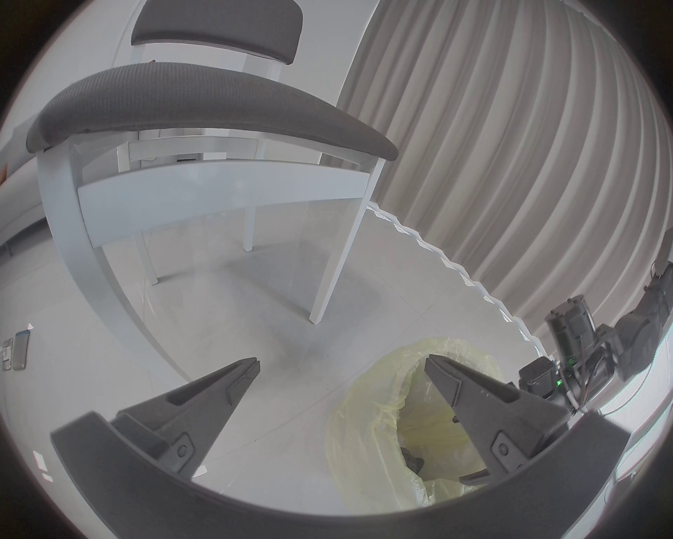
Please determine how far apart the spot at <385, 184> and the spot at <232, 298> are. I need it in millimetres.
1406 mm

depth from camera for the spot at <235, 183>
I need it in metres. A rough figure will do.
0.11 m

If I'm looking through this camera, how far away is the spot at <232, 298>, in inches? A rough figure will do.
18 in

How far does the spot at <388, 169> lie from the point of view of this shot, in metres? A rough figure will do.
1.34 m

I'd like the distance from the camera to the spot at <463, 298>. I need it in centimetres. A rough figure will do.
84 cm

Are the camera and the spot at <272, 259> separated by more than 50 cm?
Yes

